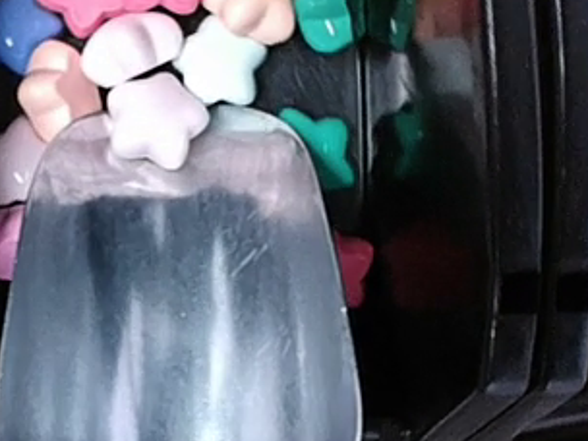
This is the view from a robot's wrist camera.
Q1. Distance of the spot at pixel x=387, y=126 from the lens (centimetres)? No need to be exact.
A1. About 15 centimetres from the camera.

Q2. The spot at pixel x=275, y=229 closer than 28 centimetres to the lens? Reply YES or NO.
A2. YES

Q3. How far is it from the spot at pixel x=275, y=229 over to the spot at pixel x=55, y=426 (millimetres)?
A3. 57 millimetres or so.

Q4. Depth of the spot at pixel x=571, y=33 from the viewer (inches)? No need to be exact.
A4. It's roughly 4 inches from the lens.

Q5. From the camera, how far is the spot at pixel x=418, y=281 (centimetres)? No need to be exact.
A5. Around 13 centimetres.

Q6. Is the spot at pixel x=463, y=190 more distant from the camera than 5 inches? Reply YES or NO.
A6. NO

